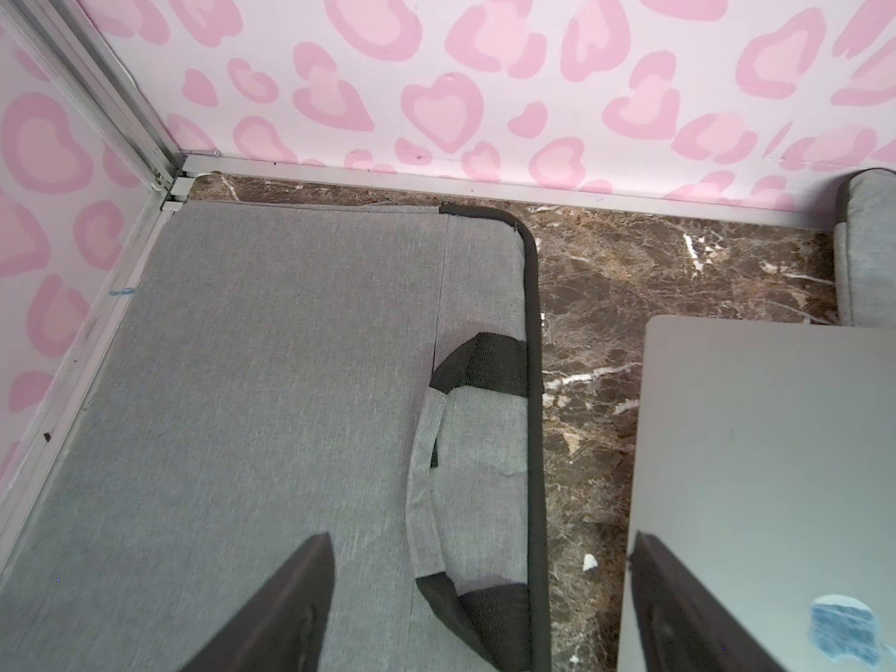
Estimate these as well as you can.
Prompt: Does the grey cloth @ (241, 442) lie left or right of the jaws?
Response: left

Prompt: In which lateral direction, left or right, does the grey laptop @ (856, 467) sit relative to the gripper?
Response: right

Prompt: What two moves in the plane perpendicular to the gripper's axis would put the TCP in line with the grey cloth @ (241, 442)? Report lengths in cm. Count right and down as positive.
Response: -15.6, 9.6

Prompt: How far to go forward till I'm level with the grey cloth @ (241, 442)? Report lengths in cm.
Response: 14.2

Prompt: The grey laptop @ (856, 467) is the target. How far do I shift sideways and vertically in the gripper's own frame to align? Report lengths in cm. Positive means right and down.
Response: 21.2, 8.4

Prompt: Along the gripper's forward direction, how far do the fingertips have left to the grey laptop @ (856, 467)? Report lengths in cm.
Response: 10.9

